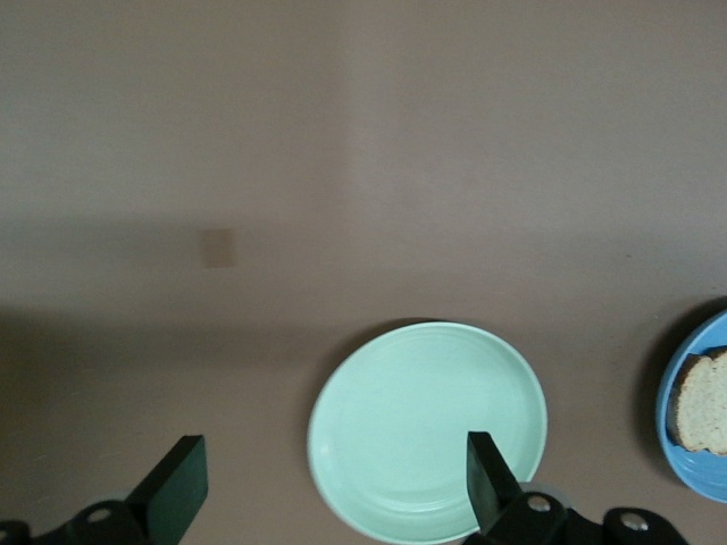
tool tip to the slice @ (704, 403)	15.8 in
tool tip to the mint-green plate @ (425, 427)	9.2 in
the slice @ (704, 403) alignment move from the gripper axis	right by 12.6 in and down by 2.9 in
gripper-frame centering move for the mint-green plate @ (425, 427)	right by 2.4 in and down by 3.4 in
